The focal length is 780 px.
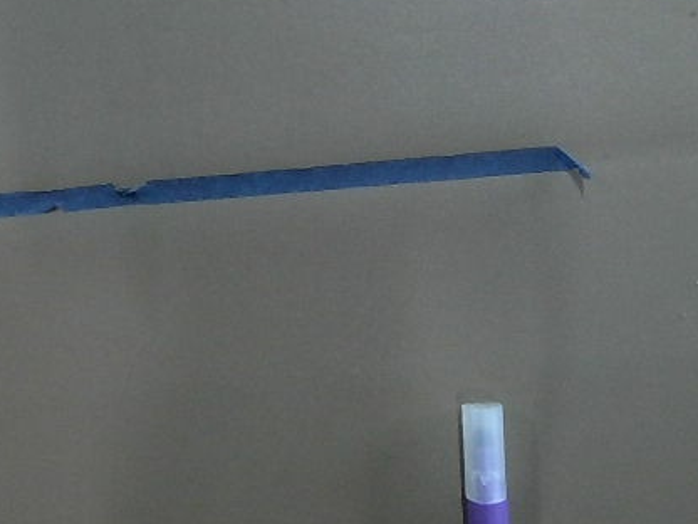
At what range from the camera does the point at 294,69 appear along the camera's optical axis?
0.319 metres

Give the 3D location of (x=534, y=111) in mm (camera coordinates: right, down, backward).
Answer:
(74, -60, -310)

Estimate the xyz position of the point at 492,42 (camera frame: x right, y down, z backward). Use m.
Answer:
(0.058, -0.089, -0.312)

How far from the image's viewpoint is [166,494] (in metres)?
0.321

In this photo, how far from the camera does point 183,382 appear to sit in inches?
12.65

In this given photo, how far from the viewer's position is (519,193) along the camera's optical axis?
1.017ft

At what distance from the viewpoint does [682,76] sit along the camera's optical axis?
0.305 metres

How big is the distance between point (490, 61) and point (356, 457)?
0.169m

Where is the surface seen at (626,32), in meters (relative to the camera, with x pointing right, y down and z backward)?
(0.110, -0.091, -0.307)

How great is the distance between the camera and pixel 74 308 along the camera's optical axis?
32.6 centimetres

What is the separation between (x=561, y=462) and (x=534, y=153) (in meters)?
0.122

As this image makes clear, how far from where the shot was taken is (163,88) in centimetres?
32.4

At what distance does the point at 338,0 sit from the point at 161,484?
0.212 meters

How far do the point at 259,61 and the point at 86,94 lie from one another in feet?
0.248

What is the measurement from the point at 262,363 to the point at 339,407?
3.6cm

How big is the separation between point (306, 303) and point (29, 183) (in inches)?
5.09

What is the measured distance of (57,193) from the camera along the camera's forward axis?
1.074 feet

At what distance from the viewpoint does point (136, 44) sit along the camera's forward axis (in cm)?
32.5
